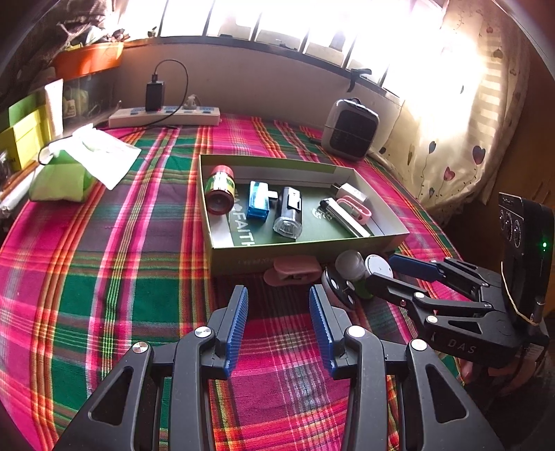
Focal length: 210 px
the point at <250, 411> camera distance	10 centimetres
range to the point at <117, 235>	16 centimetres
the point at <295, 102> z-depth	54 centimetres
